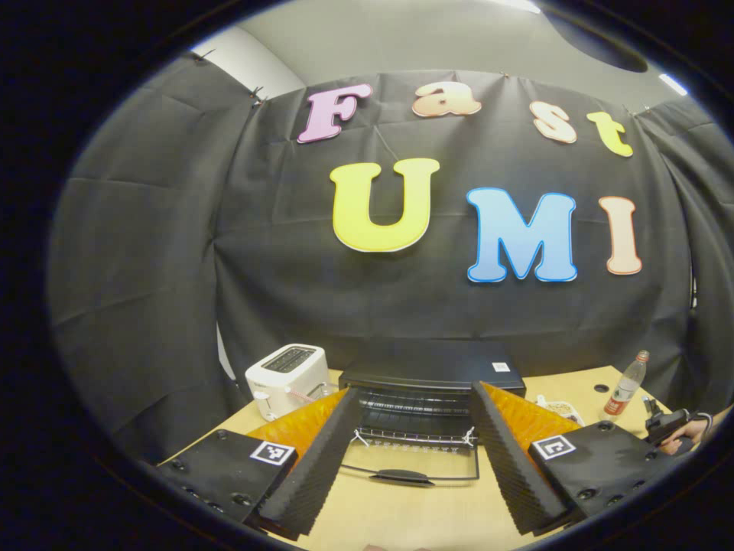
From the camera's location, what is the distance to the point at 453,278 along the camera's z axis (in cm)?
66.0

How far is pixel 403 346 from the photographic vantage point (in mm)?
578

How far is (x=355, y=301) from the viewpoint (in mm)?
743

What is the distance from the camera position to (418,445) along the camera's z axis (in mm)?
385

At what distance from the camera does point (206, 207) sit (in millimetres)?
753

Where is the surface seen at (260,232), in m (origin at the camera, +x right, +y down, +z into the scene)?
(-0.387, -0.173, 0.807)

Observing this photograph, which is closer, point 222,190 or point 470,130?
point 470,130

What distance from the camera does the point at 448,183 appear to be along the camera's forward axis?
25.17 inches

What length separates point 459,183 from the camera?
63.0 centimetres

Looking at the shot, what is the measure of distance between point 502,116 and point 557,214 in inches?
16.82

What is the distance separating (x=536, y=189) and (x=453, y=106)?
0.44 m

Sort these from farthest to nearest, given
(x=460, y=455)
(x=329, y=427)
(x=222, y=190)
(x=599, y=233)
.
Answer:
(x=222, y=190), (x=599, y=233), (x=460, y=455), (x=329, y=427)

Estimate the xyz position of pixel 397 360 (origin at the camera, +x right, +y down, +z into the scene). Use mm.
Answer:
(61, 208, 497)

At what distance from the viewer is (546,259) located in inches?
22.74

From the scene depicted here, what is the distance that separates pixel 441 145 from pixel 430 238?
0.35 m

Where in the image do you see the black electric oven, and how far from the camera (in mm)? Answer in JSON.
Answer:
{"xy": [428, 386], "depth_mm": 371}

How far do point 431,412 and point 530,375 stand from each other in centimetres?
40.4

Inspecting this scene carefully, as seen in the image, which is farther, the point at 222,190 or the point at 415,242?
the point at 222,190
